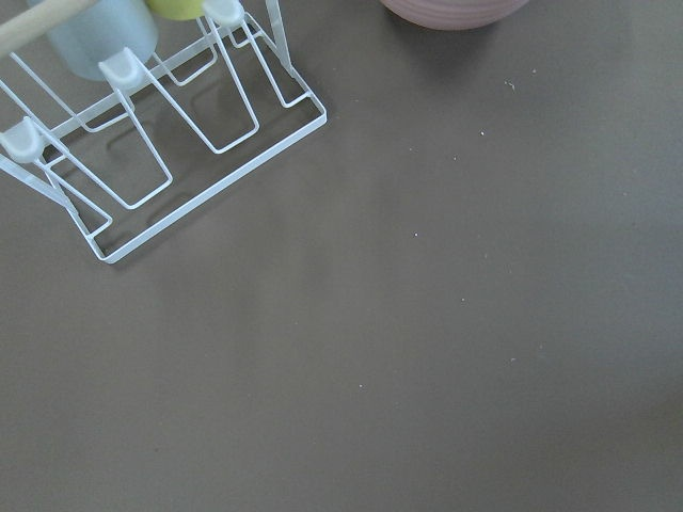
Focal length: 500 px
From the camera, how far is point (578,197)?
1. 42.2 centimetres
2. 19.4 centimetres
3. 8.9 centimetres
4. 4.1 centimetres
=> 1
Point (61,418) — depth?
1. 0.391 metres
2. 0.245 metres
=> 1
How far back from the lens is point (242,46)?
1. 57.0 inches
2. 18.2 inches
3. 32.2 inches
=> 2
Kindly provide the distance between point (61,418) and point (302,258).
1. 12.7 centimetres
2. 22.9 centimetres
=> 2
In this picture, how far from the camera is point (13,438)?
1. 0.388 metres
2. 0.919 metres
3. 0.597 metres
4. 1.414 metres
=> 1
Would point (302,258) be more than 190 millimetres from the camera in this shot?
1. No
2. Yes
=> 2
